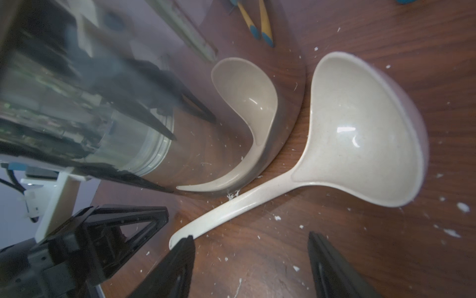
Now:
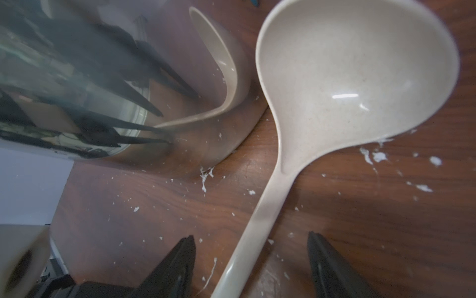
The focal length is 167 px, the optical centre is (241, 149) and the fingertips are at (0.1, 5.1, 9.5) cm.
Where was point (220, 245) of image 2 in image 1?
[245, 266]
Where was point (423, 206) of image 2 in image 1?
[451, 251]
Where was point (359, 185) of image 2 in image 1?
[386, 223]
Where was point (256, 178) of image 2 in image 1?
[282, 205]
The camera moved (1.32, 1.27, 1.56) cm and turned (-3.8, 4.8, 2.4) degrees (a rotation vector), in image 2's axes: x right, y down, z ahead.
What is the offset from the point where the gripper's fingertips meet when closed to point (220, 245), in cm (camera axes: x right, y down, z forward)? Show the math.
In image 1: (245, 266)
Lens distortion: small
Corrected for the turn = (245, 266) rotated by (3.8, -4.8, -2.4) degrees = (236, 250)
Shift in x = 236 - 220 = 16 px
Pixels from centre = 236 - 241 = -5 px
Depth = (focal length × move right - pixels from centre × move ahead) / shift = (167 × 1.32 - (-5) × 1.56) / 16 = (220.44 - (-7.8)) / 16 = 228.24 / 16 = 14.3 cm
Right of the camera ≈ -1.8 cm
Down from the camera ≈ 7.7 cm
From the fingertips = (right, down, depth) - fingertips = (-1.8, 7.7, 14.3) - (0.1, 5.1, 9.5) = (-1.9, 2.6, 4.8) cm
Between the fingers? no
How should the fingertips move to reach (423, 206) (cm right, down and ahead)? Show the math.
In image 1: (451, 251)
Lens distortion: small, but non-square pixels can throw off triangulation
Depth ≈ 8.6 cm
Right of the camera = (x - centre x) × depth / focal length = (423 - 241) × 8.6 / 167 = 9.4 cm
Down from the camera = (y - centre y) × depth / focal length = (206 - 149) × 8.6 / 167 = 2.9 cm
From the fingertips = (right, down, depth) - fingertips = (9.4, 2.9, 8.6) - (0.1, 5.1, 9.5) = (9.3, -2.2, -0.9) cm
Between the fingers? no
